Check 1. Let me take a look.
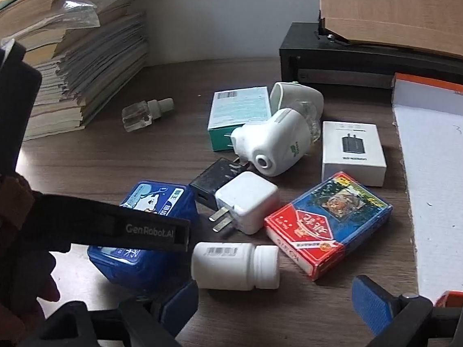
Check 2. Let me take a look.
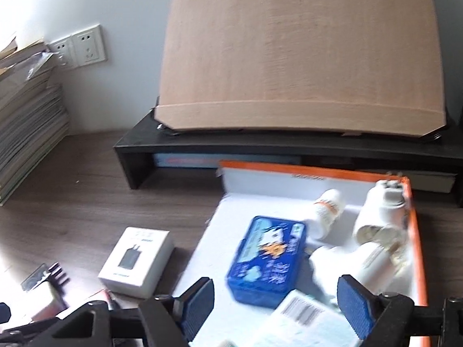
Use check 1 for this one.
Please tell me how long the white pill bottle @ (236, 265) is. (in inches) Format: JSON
{"result_in": 2.3}
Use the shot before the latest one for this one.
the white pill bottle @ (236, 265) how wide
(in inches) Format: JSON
{"result_in": 1.2}
